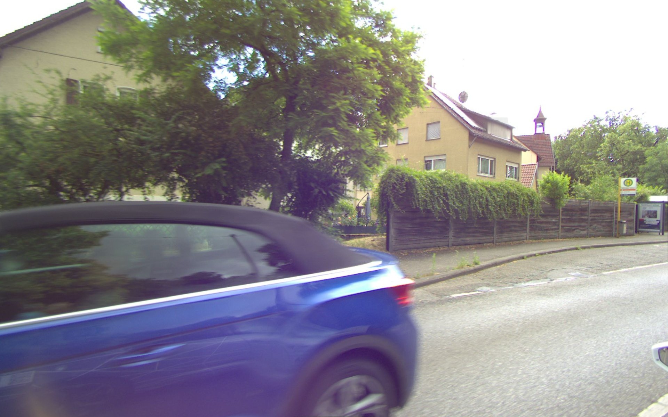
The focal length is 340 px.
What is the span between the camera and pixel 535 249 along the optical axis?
1206cm

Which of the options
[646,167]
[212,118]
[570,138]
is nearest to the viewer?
[212,118]

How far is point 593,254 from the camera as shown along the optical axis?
472 inches

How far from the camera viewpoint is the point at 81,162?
588cm

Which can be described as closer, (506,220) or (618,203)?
(506,220)

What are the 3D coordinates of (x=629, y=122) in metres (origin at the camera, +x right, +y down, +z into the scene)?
(35.73, -10.34, 41.77)

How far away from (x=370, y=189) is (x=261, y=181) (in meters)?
4.66

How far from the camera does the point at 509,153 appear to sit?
97.2 feet

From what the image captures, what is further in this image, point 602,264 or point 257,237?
point 602,264

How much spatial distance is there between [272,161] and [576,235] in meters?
17.6

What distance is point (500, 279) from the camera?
25.0ft

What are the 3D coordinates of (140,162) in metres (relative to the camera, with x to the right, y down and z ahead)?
(-3.84, -0.91, 6.70)

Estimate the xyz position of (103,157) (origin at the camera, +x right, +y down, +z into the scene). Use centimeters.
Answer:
(-409, -91, 602)

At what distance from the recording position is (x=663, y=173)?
1272 inches

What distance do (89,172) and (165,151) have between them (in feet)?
6.39

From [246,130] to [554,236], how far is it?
53.1ft

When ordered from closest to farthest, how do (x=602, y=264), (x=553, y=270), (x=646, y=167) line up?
(x=553, y=270), (x=602, y=264), (x=646, y=167)

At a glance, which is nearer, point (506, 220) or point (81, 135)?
point (81, 135)

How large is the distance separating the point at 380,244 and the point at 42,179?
7.79 meters

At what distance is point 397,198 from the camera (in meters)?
10.5

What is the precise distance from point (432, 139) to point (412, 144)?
1.97 metres

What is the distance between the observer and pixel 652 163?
33756 mm

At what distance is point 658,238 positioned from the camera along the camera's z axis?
19.5 meters
